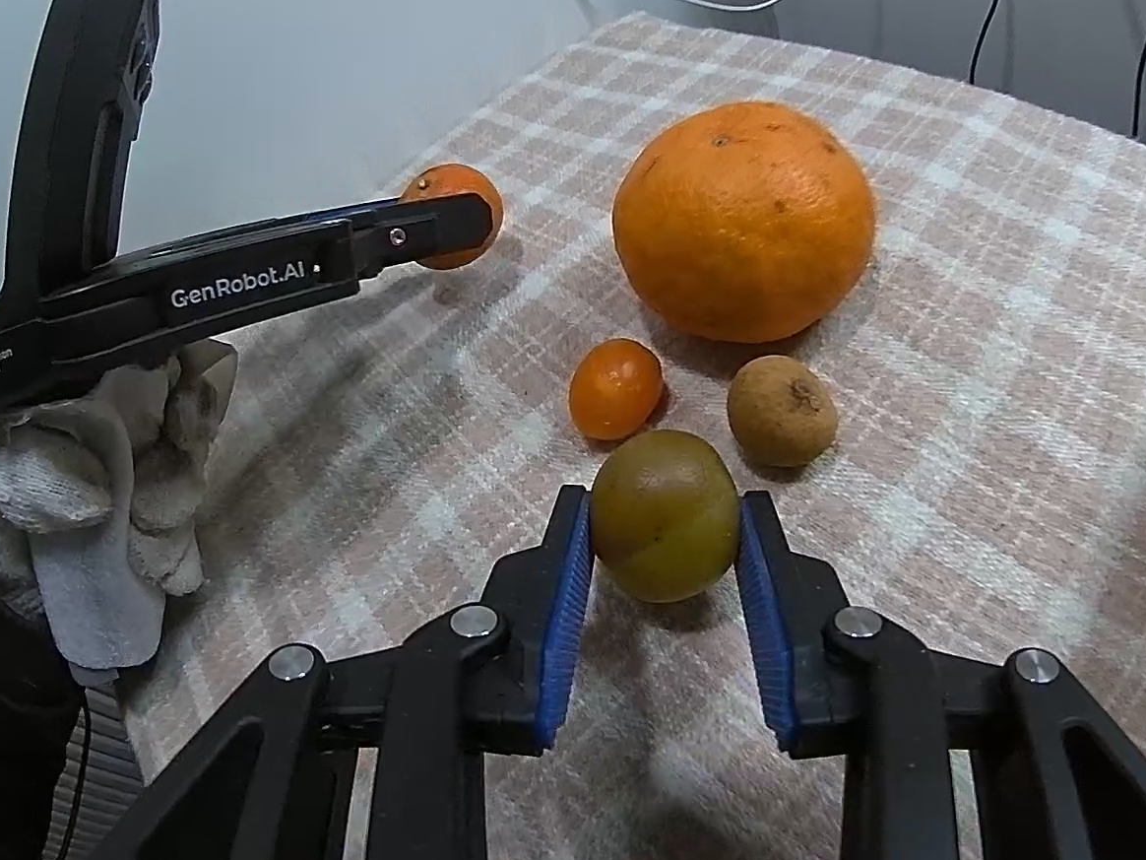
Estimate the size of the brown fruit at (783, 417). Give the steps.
Physical size: about 2.8 cm
Edge pixels: (756, 358), (805, 466)
Size in pixels = sqrt((805 - 756)^2 + (466 - 358)^2) = 119 px
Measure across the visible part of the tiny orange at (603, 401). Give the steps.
Physical size: about 2.9 cm
Edge pixels: (576, 429), (653, 352)
Size in pixels = sqrt((653 - 576)^2 + (429 - 352)^2) = 109 px
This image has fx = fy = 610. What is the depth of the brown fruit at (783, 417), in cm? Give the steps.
Distance = focal length * physical size / size in pixels = 610 * 2.8 / 119 = 14.4 cm
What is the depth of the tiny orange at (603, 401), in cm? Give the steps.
Distance = focal length * physical size / size in pixels = 610 * 2.9 / 109 = 16.2 cm
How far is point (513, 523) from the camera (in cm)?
15.7
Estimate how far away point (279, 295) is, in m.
0.12
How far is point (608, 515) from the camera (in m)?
0.11
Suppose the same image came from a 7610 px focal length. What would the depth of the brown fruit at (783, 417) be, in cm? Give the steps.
Distance = focal length * physical size / size in pixels = 7610 * 2.8 / 119 = 179.1 cm
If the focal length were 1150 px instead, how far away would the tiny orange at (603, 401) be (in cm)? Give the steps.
Distance = focal length * physical size / size in pixels = 1150 * 2.9 / 109 = 30.6 cm
